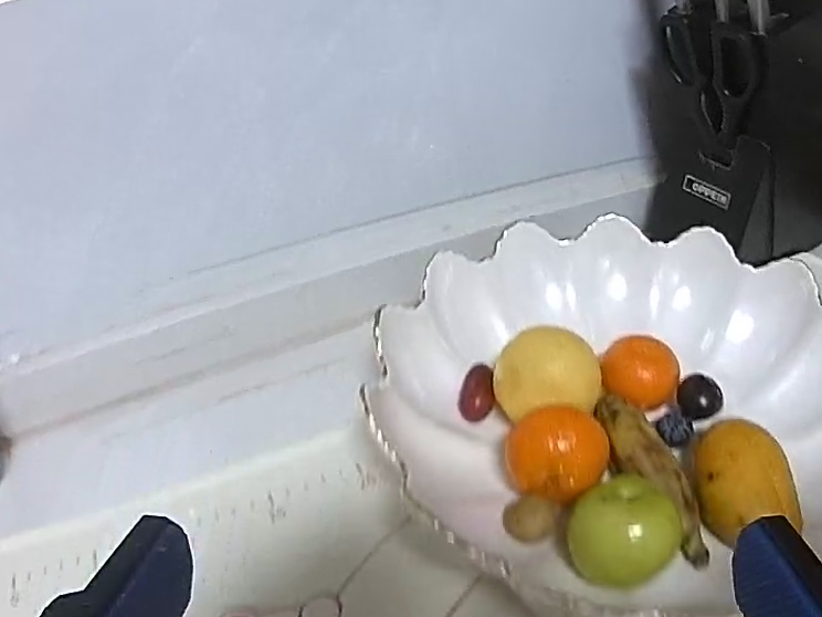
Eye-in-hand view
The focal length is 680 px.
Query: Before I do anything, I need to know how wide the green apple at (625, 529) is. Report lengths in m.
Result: 0.047 meters
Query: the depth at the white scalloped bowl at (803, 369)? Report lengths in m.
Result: 0.367 meters
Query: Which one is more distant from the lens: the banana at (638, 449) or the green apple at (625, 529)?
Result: The banana
